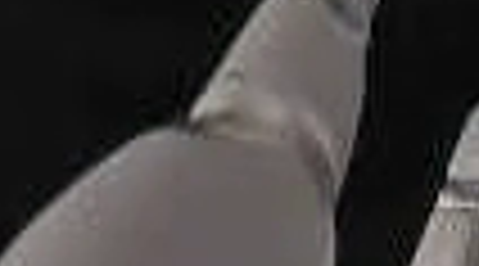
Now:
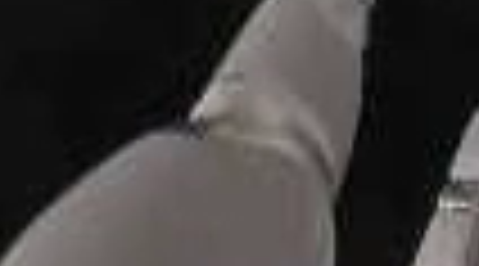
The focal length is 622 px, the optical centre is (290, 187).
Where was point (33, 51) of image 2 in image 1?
[96, 85]
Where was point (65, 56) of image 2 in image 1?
[129, 89]
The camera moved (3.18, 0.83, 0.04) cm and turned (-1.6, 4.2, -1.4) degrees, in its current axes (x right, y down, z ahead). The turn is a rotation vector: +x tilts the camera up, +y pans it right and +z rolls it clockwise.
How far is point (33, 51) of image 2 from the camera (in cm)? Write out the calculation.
Same point in image 1: (96, 85)
Lens distortion: too large to triangulate
Depth: about 91.6 cm
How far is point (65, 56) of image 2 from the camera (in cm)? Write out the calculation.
Same point in image 1: (129, 89)
Lens distortion: too large to triangulate
Depth: about 90.4 cm
